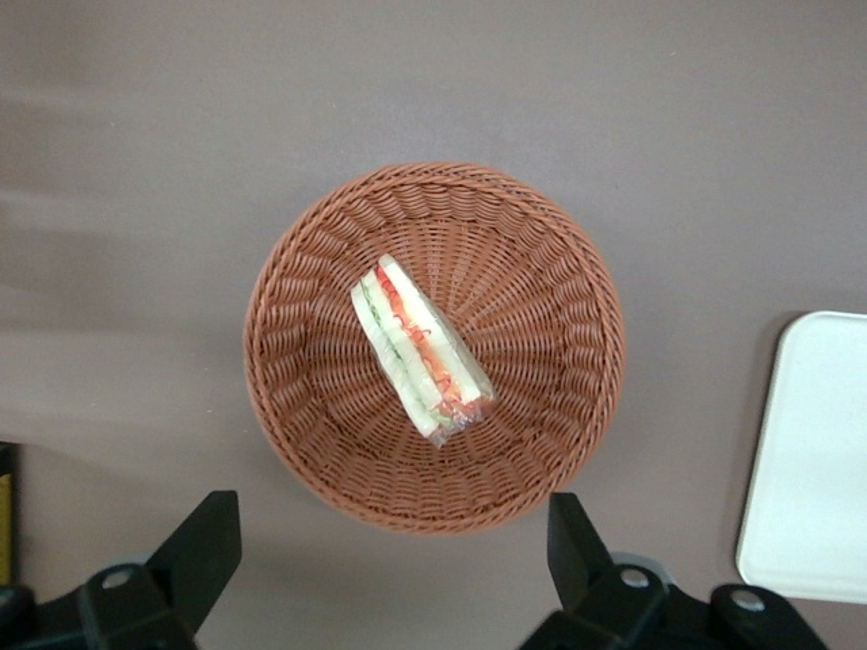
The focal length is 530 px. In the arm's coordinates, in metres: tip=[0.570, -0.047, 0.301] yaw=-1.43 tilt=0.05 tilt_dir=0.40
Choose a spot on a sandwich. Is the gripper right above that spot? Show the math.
Sandwich: pixel (421, 354)
Where the gripper would land: (420, 379)
Offset right in the image ~ 0.001 m
Offset up in the image ~ 0.015 m
Image right, in the arm's axes = (cos(yaw), sin(yaw)) = (cos(-1.43), sin(-1.43)) = (0.140, -0.990)
Image up, in the arm's axes = (-sin(yaw), cos(yaw)) = (0.990, 0.140)
Move = offset right * image right + offset up * image up = 0.001 * (0.140, -0.990) + 0.015 * (0.990, 0.140) = (0.015, 0.001) m
Target = tip + move = (0.570, -0.047) + (0.015, 0.001) = (0.585, -0.046) m
Length of the move = sqrt(0.015**2 + 0.001**2) = 0.015 m
Lined up (within 0.02 m)? 0.015 < 0.02, so yes
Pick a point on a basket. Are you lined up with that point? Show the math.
Basket: pixel (542, 270)
Where the gripper would land: (420, 379)
Offset right in the image ~ 0.099 m
Offset up in the image ~ 0.069 m
Image right, in the arm's axes = (cos(yaw), sin(yaw)) = (cos(-1.43), sin(-1.43)) = (0.140, -0.990)
Image up, in the arm's axes = (-sin(yaw), cos(yaw)) = (0.990, 0.140)
Move = offset right * image right + offset up * image up = 0.099 * (0.140, -0.990) + 0.069 * (0.990, 0.140) = (0.082, -0.088) m
Target = tip + move = (0.570, -0.047) + (0.082, -0.088) = (0.652, -0.135) m
Length of the move = sqrt(0.082**2 + (-0.088)**2) = 0.120 m
Lined up (within 0.02 m)? 0.120 >= 0.02, so no
